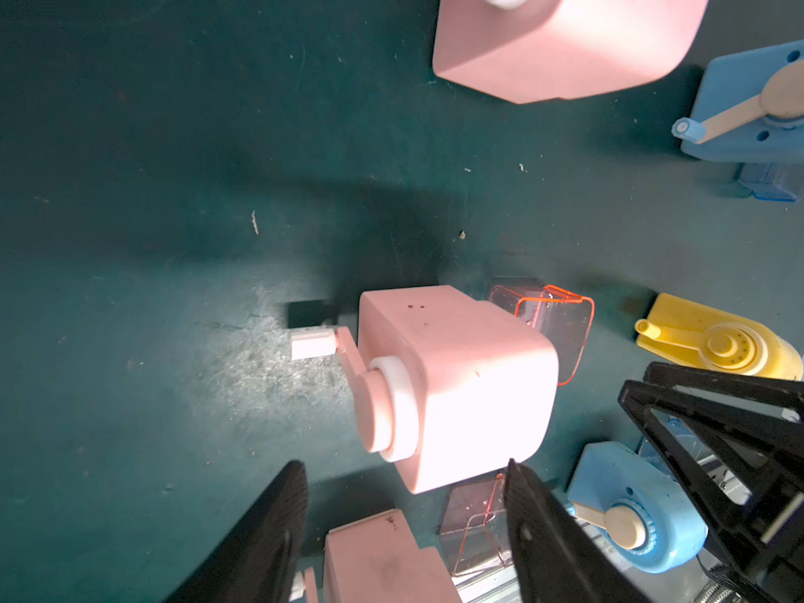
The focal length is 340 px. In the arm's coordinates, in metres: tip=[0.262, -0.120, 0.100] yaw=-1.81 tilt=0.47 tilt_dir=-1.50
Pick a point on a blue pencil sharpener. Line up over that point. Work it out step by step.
Blue pencil sharpener: at (791, 103)
Going straight down, the gripper lands at: (379, 435)
Gap right in the image ~ 0.246 m
Gap up in the image ~ 0.110 m
Image right, in the arm's axes = (cos(yaw), sin(yaw)) = (cos(-1.81), sin(-1.81)) = (-0.237, -0.972)
Image up, in the arm's axes = (-sin(yaw), cos(yaw)) = (0.972, -0.237)
Move = gap right * image right + gap up * image up = 0.246 * (-0.237, -0.972) + 0.110 * (0.972, -0.237) = (0.049, -0.265) m
New position = tip + move = (0.262, -0.120) + (0.049, -0.265) = (0.311, -0.385) m
Length of the move = sqrt(0.049**2 + (-0.265)**2) = 0.269 m
Lined up already (within 0.02 m)? 0.269 >= 0.02, so no
